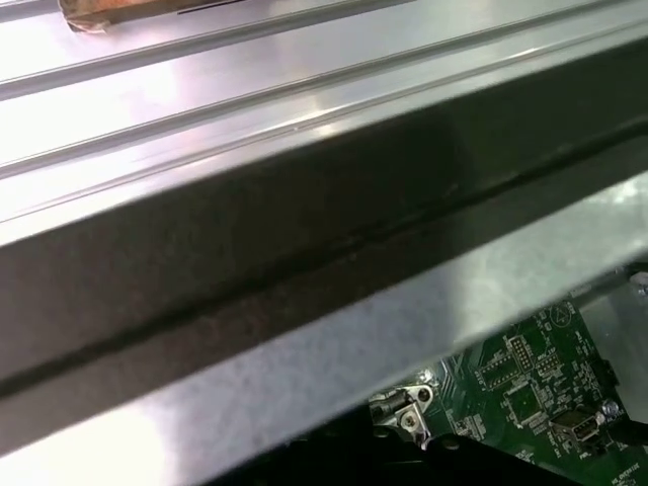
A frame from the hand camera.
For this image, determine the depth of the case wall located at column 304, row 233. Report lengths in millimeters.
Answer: 28 millimeters from the camera.
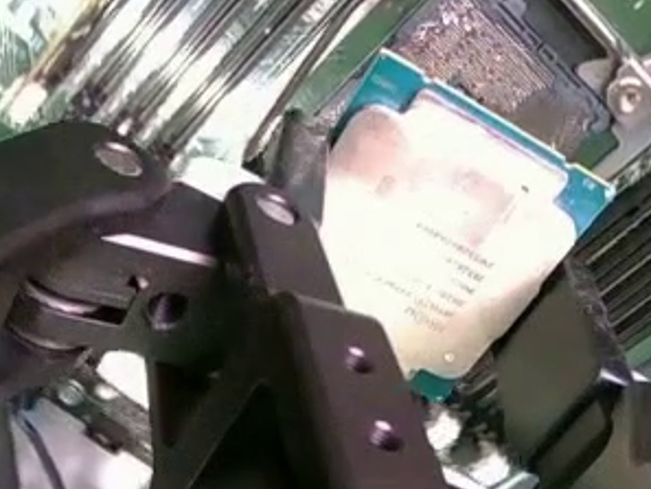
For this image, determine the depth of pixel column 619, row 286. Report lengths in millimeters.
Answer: 228 millimeters from the camera.
